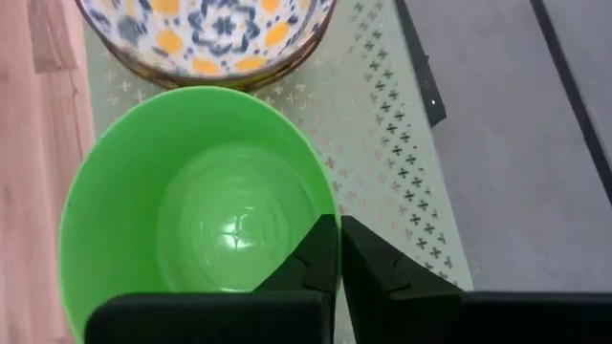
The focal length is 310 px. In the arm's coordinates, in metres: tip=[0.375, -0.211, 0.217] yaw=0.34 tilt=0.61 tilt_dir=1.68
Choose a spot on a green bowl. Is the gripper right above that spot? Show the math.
Green bowl: pixel (196, 210)
Spot straight below the gripper: (301, 237)
Error right in the picture ≈ -0.058 m
Error up in the picture ≈ 0.011 m
Picture right, in the arm's axes = (cos(yaw), sin(yaw)) = (cos(0.34), sin(0.34)) = (0.943, 0.333)
Picture up, in the arm's axes = (-sin(yaw), cos(yaw)) = (-0.333, 0.943)
Move = error right * picture right + error up * picture up = -0.058 * (0.943, 0.333) + 0.011 * (-0.333, 0.943) = (-0.058, -0.009) m
Goal = tip + move = (0.375, -0.211) + (-0.058, -0.009) = (0.317, -0.220) m
Length of the move = sqrt((-0.058)^2 + (-0.009)^2) = 0.059 m
Lined up (within 0.02 m)? 0.059 >= 0.02, so no
